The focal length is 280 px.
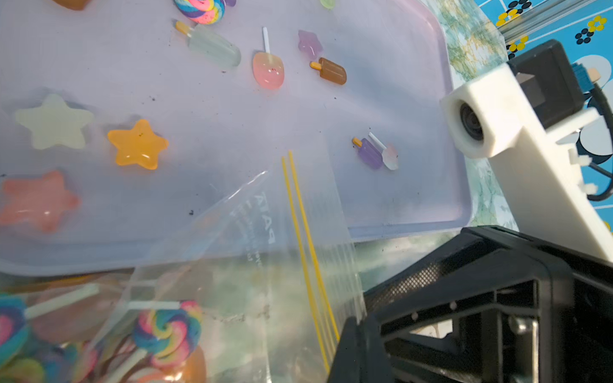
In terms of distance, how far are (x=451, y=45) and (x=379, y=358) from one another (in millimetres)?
463

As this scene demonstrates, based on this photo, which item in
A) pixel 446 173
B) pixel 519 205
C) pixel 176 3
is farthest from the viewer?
pixel 446 173

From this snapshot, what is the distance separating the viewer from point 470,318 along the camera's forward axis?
0.120 metres

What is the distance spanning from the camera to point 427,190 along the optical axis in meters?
0.289

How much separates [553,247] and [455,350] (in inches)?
2.43

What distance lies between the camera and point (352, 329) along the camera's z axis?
0.088m

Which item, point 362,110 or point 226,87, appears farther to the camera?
point 362,110

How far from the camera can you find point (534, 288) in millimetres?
90

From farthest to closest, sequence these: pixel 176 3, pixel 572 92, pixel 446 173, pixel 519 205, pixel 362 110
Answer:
pixel 446 173, pixel 362 110, pixel 176 3, pixel 519 205, pixel 572 92

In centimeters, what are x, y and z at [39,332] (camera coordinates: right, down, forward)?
(-8.6, 4.3, 11.5)

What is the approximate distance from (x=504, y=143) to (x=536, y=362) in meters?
0.075

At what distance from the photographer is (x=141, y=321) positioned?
0.433 ft

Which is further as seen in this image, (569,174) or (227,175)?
(227,175)

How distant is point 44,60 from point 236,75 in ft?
0.274

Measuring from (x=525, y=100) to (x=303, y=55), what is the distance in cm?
16.5

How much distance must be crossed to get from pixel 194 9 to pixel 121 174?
9.6 centimetres

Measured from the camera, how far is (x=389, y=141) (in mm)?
265

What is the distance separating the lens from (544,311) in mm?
89

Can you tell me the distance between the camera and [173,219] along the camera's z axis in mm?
156

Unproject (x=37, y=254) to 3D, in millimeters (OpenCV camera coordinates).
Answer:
(-99, 21, 128)

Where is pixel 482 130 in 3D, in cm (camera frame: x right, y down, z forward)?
(7.5, -2.4, 11.0)

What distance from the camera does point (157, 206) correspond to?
0.152m

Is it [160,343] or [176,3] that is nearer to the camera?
[160,343]
